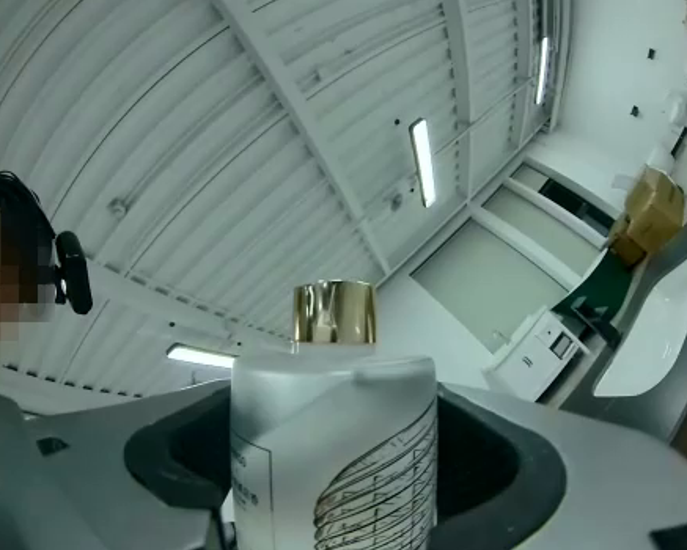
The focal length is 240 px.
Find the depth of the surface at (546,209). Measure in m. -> 3.42
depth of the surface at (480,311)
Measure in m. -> 3.30
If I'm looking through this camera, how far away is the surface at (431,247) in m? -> 3.91
